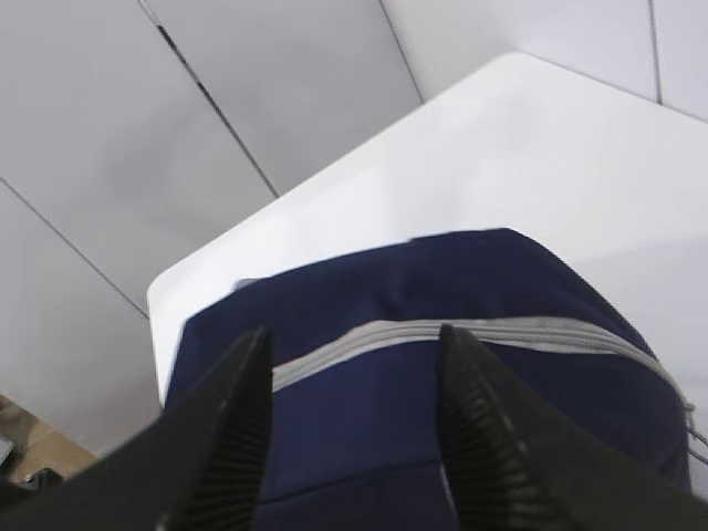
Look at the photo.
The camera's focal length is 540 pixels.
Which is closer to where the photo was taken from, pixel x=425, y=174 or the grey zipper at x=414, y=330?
grey zipper at x=414, y=330
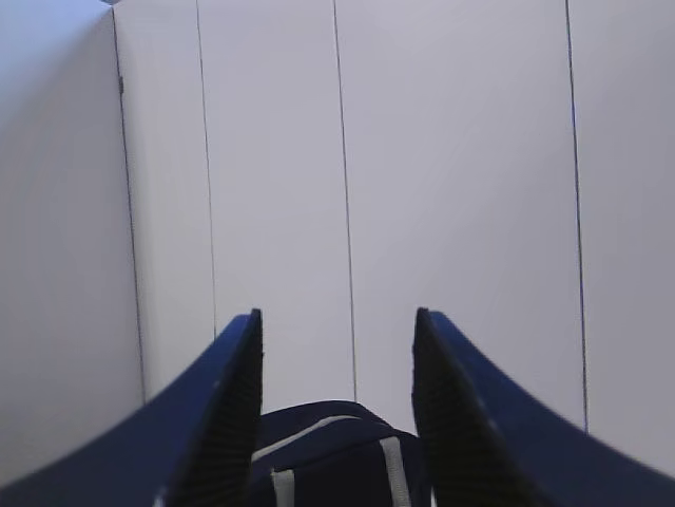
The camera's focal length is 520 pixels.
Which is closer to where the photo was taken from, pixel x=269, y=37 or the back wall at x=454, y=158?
back wall at x=454, y=158
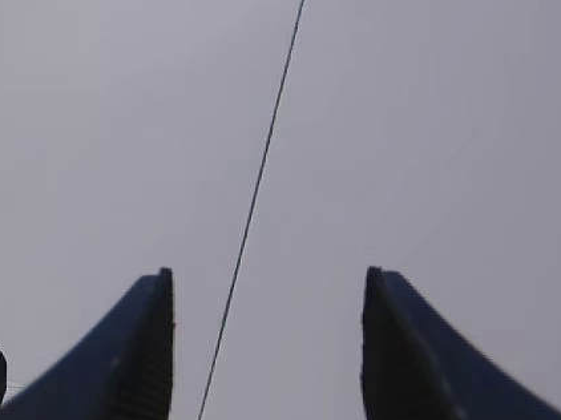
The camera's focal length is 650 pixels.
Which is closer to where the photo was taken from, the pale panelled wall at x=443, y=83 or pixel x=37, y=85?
pale panelled wall at x=443, y=83
